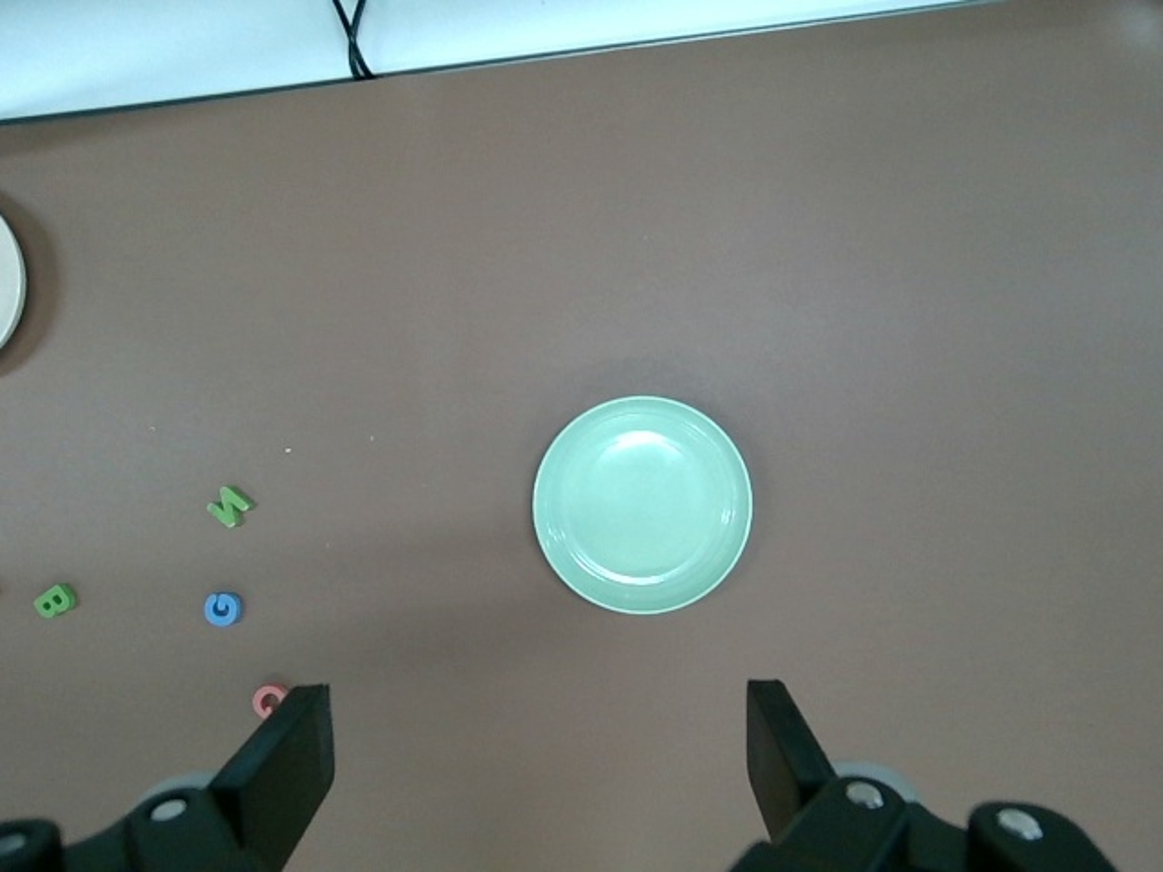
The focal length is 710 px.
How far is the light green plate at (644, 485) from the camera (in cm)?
64.5
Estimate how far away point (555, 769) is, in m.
0.666
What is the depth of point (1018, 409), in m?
0.650
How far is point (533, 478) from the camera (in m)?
0.662
